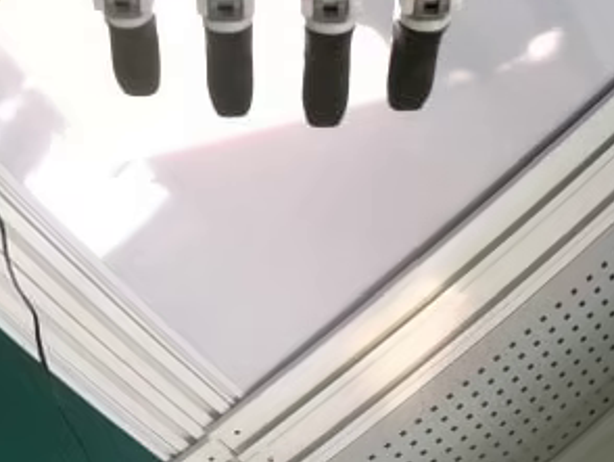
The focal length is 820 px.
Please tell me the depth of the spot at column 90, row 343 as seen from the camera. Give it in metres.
about 0.709 metres
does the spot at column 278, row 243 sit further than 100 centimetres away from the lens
no
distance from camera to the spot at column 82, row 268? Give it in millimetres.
about 677 millimetres
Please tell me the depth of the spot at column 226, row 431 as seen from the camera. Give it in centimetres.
about 77.0 centimetres
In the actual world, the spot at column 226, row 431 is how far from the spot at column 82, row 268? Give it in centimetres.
about 21.5 centimetres
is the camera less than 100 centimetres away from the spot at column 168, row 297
yes
